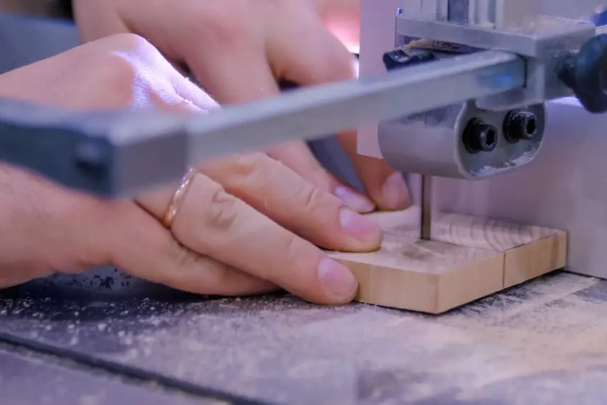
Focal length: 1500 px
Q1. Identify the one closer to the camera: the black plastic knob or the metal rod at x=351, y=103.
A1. The metal rod.

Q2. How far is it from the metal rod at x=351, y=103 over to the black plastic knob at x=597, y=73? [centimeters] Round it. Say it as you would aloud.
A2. Thirteen centimetres.

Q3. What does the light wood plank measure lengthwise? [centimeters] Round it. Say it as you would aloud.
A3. Ten centimetres.

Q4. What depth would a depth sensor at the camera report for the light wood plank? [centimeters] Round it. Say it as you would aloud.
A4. Sixty-four centimetres.

